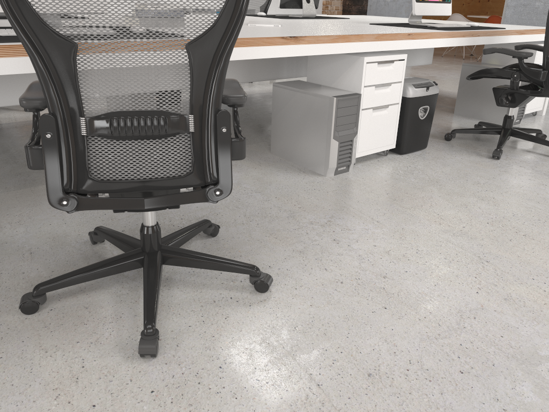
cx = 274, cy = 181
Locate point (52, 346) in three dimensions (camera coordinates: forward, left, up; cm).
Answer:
(135, 63, -47)

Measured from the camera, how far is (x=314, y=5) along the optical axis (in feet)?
14.4

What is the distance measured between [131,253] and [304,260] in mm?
641

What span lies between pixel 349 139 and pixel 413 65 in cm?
207

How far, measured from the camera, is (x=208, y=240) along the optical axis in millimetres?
1953

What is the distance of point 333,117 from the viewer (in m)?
2.56

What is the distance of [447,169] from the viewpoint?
2888 mm

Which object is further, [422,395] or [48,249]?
[48,249]

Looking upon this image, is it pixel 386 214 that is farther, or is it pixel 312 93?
pixel 312 93

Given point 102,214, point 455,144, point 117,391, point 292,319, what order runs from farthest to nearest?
point 455,144 > point 102,214 > point 292,319 > point 117,391

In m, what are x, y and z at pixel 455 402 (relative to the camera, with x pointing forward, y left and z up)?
(1.20, -0.46, -0.56)

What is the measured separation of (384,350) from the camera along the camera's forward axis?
1.37 metres

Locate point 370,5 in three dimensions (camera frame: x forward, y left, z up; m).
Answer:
(8.51, -1.72, 3.17)

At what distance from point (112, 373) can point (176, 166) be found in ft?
1.93

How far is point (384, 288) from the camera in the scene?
65.6 inches

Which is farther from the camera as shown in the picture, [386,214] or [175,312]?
[386,214]

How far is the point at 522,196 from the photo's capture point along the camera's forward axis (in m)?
2.51

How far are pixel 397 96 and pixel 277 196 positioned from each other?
1074 mm

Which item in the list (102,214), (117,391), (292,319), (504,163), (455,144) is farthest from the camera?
(455,144)

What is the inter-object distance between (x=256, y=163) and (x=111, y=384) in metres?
1.80

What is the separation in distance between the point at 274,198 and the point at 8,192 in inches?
51.8

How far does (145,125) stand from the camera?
1216 millimetres

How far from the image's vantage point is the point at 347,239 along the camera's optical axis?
2.00 meters
